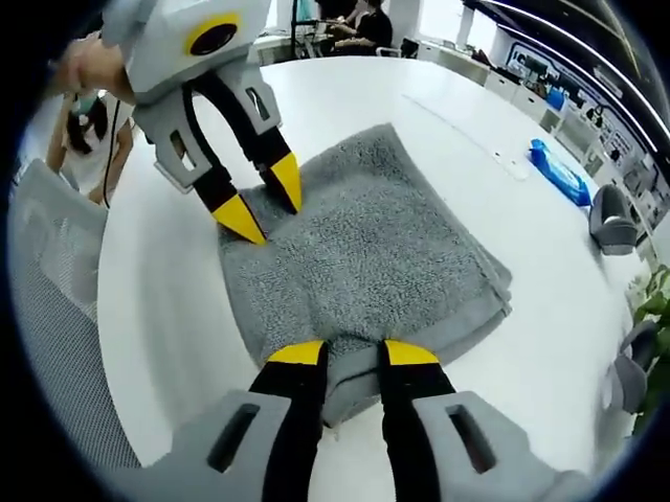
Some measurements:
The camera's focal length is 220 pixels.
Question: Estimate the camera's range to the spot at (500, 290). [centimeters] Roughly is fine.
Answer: Estimated at 12 centimeters.

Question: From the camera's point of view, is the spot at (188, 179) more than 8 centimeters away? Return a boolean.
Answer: true

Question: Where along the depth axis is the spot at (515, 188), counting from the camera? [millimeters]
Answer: The camera is 236 millimeters from the spot at (515, 188).

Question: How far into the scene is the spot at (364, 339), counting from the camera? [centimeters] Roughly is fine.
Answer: About 12 centimeters.

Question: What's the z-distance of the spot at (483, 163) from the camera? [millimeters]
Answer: Depth: 256 millimeters.

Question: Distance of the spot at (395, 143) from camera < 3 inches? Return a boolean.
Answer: false

